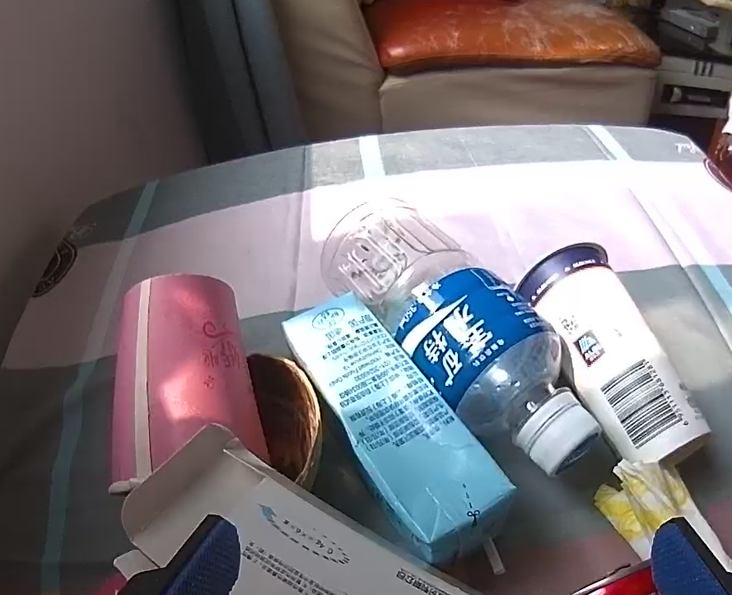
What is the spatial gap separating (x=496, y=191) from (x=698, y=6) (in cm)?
175.0

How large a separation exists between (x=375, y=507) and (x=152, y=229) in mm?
306

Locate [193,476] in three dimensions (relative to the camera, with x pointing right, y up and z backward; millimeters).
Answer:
(-60, -57, -155)

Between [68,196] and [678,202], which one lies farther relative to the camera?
[68,196]

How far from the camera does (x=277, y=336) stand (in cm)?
29.0

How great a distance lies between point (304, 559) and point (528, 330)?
11.9cm

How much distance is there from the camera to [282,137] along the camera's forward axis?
0.96m

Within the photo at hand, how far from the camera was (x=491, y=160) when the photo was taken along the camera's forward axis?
15.37 inches

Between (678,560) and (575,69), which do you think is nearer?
(678,560)

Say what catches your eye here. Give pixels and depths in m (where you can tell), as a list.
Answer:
- clear water bottle (464, 342)
- white bottle (621, 359): 0.193 m
- blue carton (398, 433): 0.183 m
- pink cup (184, 359): 0.187 m
- grey panel (3, 95)

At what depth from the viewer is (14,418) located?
27.8 centimetres

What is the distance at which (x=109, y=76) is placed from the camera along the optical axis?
63.1 cm

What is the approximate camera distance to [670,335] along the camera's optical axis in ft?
0.81

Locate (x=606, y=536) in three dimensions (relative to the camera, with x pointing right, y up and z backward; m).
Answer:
(0.102, -0.101, -0.181)

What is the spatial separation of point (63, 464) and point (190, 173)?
294mm

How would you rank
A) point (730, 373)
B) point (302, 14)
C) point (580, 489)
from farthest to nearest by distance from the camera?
point (302, 14)
point (730, 373)
point (580, 489)

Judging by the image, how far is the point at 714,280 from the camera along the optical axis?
273mm

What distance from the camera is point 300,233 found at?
0.35 metres
